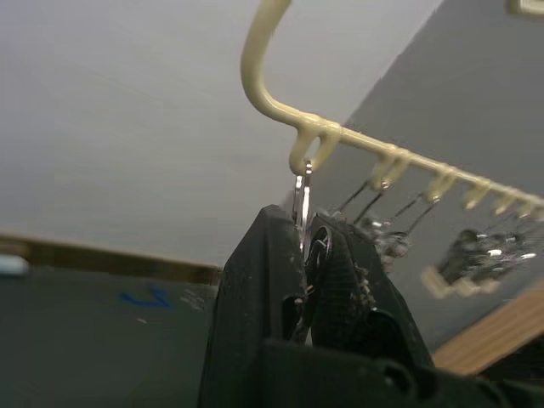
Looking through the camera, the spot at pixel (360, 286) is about 0.066 m away.
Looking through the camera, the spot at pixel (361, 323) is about 0.063 m away.
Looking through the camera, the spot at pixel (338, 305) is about 0.069 m away.
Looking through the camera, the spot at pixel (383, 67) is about 0.916 m away.
